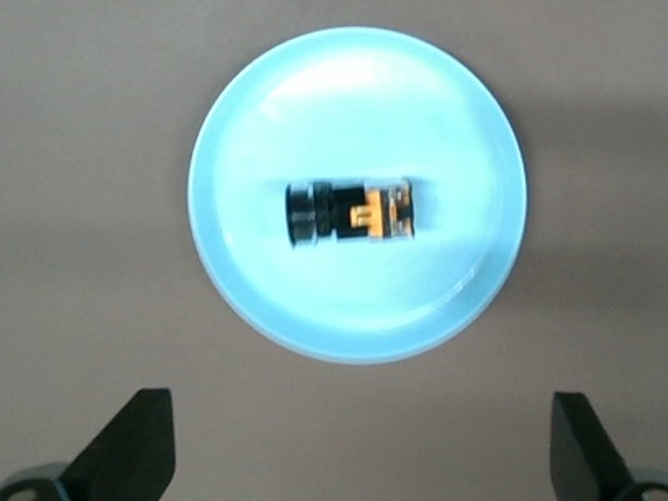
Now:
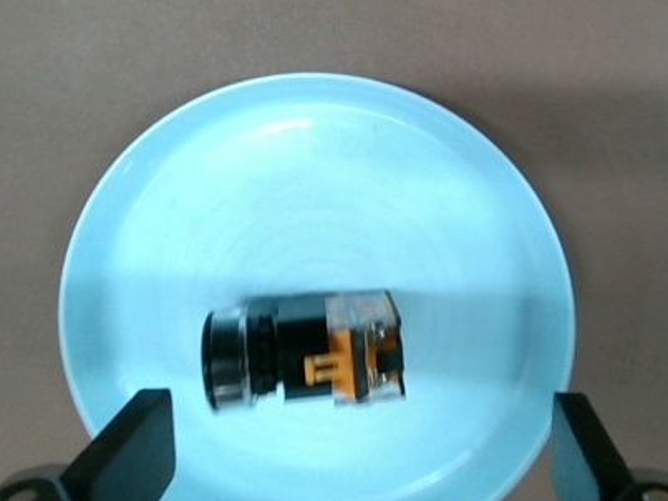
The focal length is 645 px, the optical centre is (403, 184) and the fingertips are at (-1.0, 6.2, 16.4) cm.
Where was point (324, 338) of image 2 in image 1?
[363, 196]
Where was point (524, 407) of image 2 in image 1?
[492, 257]
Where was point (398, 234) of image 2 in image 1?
[415, 140]
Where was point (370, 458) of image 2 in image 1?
[392, 286]
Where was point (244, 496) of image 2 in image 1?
[309, 312]
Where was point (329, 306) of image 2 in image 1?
[366, 181]
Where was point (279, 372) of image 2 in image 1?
[334, 219]
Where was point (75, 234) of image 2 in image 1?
[200, 134]
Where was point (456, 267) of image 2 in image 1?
[450, 161]
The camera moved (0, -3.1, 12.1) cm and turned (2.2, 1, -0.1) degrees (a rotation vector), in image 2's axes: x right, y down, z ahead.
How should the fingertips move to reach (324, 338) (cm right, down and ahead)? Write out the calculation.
Same point in image 1: (363, 196)
Lens distortion: small
Without the rotation = (363, 196) rotated by (-2.2, -1, 0.1) degrees = (352, 221)
Shift in y = 221 − 338 = -117 px
Pixels from centre = 221 − 184 = 37 px
Depth = (focal length × move down − pixels from centre × move ahead) ÷ shift = (645 × (-3.1) − 37 × 12.1) ÷ (-117) = (-1999.5 − 447.7) ÷ (-117) = -2447.2 ÷ (-117) = 20.9 cm
Right of the camera = (x − centre x) × depth ÷ focal length = (324 − 403) × 20.9 ÷ 645 = -2.6 cm
Down from the camera = (y − centre y) × depth ÷ focal length = (338 − 184) × 20.9 ÷ 645 = 5.0 cm
Offset = (right, down, depth) − fingertips = (-2.6, 5.0, 20.9) − (-1.0, 6.2, 16.4) = (-1.6, -1.2, 4.5) cm
If I closed now, would that point be between the fingertips? no
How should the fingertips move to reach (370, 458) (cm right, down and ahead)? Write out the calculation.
Same point in image 1: (392, 286)
Lens distortion: small
Without the rotation = (392, 286) rotated by (-2.2, -1, 0.1) degrees = (380, 312)
Shift in y = 312 − 458 = -146 px
Pixels from centre = 312 − 184 = 128 px
Depth = (focal length × move down − pixels from centre × move ahead) ÷ shift = (645 × (-3.1) − 128 × 12.1) ÷ (-146) = (-1999.5 − 1548.8) ÷ (-146) = -3548.3 ÷ (-146) = 24.3 cm
Right of the camera = (x − centre x) × depth ÷ focal length = (370 − 403) × 24.3 ÷ 645 = -1.2 cm
Down from the camera = (y − centre y) × depth ÷ focal length = (458 − 184) × 24.3 ÷ 645 = 10.3 cm
Offset = (right, down, depth) − fingertips = (-1.2, 10.3, 24.3) − (-1.0, 6.2, 16.4) = (-0.2, 4.1, 7.9) cm
If I closed now, would that point be between the fingertips? no
